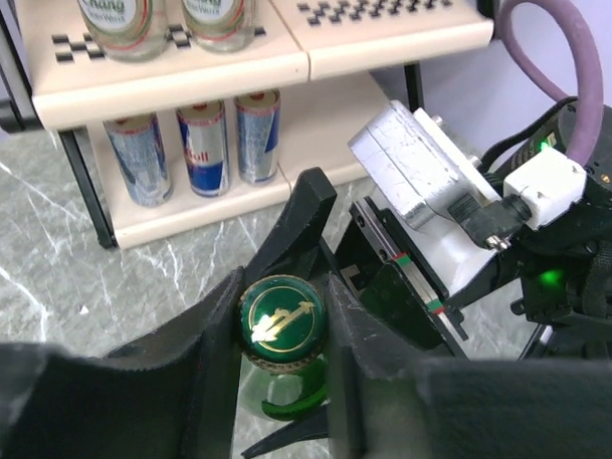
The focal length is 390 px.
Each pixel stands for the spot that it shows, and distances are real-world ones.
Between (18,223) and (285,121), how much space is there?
1.255ft

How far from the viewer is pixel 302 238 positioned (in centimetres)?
20.1

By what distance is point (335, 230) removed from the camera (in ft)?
1.783

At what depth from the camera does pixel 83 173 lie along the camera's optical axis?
44.4 cm

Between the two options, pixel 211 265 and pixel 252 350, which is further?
pixel 211 265

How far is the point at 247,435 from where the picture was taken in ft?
1.319

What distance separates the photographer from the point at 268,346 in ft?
0.386

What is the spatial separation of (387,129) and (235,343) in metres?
0.087

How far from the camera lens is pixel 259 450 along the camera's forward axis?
195 mm

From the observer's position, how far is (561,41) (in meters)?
0.520

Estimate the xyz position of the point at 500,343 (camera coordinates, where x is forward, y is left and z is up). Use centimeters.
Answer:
(49.4, -24.7, -14.5)

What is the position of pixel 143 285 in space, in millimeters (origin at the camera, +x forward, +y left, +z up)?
(466, 194, -67)

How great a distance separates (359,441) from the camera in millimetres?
67

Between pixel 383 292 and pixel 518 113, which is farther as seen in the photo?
pixel 518 113

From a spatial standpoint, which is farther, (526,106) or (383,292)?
(526,106)

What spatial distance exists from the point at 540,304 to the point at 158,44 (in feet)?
1.146

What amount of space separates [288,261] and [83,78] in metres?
0.238

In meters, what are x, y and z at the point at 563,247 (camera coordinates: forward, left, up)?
(0.194, -0.127, -0.009)

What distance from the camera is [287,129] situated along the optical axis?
1.946 feet

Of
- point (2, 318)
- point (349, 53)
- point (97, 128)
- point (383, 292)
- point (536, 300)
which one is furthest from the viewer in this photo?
point (97, 128)

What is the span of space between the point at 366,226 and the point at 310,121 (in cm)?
44.9

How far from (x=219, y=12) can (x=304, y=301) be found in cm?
28.5

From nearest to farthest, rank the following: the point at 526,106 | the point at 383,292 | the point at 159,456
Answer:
the point at 159,456 → the point at 383,292 → the point at 526,106
